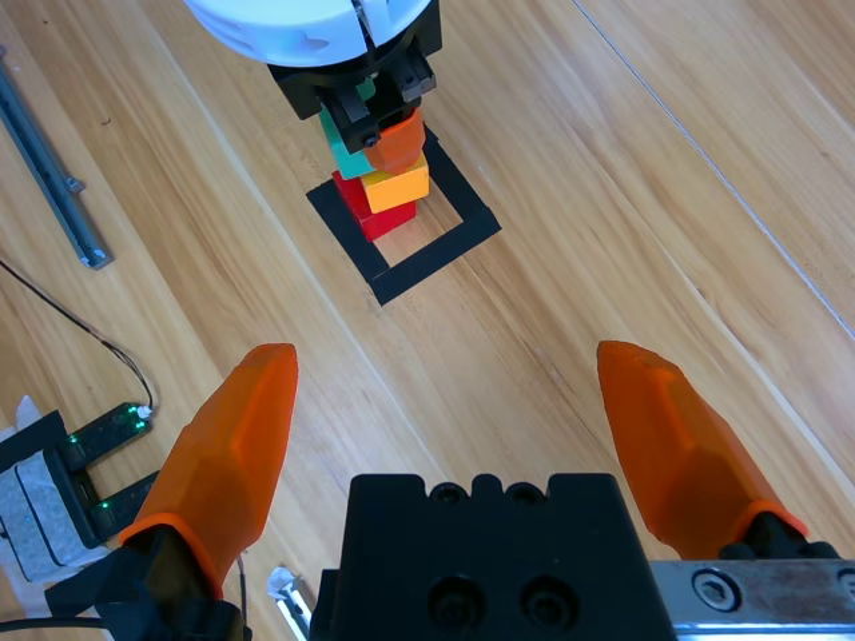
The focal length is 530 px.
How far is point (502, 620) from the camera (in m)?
0.062
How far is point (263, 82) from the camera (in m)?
0.398
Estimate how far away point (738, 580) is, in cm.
7.3
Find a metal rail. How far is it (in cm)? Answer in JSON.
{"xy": [52, 168], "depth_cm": 37.5}
